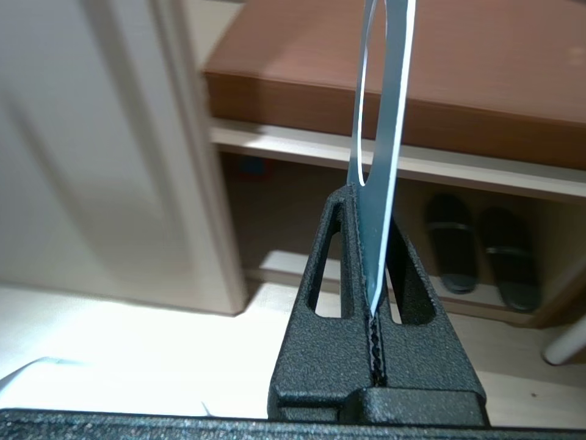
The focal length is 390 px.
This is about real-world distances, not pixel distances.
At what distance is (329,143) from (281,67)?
13.4 cm

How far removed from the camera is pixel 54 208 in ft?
2.207

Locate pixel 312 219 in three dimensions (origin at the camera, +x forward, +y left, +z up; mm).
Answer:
(958, -49, 1)

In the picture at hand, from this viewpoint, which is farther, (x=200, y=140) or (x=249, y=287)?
(x=249, y=287)

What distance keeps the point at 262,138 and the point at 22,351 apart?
2.287 ft

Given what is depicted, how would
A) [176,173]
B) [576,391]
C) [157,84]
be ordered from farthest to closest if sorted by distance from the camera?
[576,391] > [176,173] > [157,84]

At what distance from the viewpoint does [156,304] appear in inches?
35.67

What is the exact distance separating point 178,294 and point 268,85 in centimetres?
48.0

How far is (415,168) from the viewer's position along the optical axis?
0.583m

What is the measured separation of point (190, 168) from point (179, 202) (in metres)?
0.083

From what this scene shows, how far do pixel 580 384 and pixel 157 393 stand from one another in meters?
0.873

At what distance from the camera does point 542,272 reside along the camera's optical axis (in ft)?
2.621

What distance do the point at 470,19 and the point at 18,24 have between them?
67.7 cm

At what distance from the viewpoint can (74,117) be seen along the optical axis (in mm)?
507

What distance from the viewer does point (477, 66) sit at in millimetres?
591

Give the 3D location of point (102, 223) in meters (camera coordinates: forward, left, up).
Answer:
(0.681, 0.319, -0.005)

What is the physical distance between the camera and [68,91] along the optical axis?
476mm

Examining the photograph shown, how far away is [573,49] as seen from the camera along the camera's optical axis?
0.625 m

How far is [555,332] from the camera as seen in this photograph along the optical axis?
0.838 m

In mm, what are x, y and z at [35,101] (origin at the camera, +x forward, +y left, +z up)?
(498, 312, 144)

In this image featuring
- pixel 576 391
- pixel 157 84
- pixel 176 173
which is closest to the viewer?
pixel 157 84

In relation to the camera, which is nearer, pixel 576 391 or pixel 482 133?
pixel 482 133

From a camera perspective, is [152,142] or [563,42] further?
[563,42]
